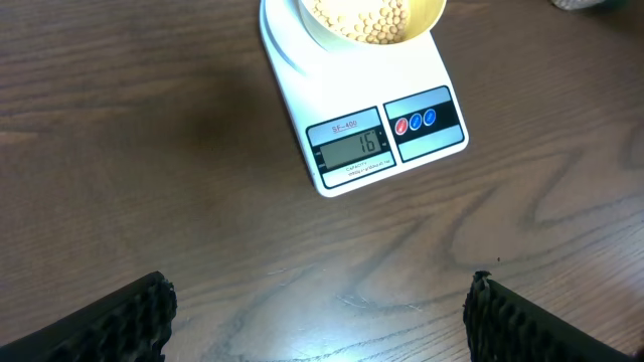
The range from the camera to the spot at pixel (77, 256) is 250 mm.
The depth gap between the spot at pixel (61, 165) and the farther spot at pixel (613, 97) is 98 mm.
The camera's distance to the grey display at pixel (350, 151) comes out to 279 mm.
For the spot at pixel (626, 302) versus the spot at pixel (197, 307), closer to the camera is the spot at pixel (197, 307).
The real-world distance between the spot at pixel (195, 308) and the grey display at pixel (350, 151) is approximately 178 mm.
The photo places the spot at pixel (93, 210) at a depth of 256 mm.
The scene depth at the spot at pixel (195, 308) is 257 mm.
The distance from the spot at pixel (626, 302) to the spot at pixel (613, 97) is 216 mm.
